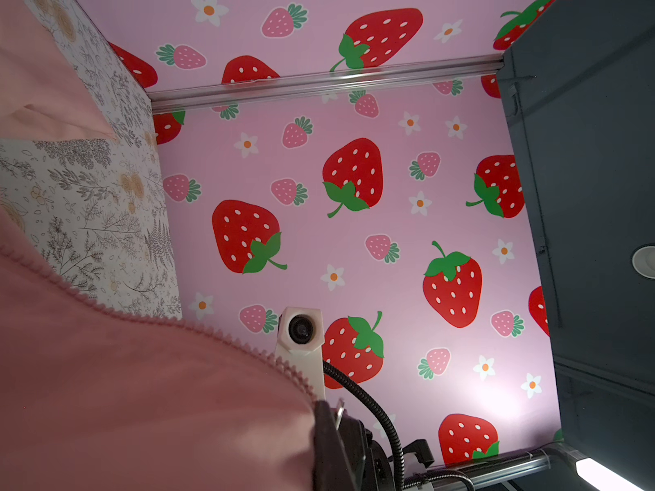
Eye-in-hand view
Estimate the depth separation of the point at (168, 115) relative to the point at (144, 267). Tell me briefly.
The gap is 228 millimetres.
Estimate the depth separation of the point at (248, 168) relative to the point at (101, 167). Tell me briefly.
The gap is 317 millimetres.
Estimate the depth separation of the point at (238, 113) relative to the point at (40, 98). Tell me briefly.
The gap is 509 millimetres.
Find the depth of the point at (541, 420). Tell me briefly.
770 millimetres, roughly.
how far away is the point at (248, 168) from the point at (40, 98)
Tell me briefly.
I'd say 504 millimetres.
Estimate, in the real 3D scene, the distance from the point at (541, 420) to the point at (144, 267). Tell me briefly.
About 1042 millimetres apart.
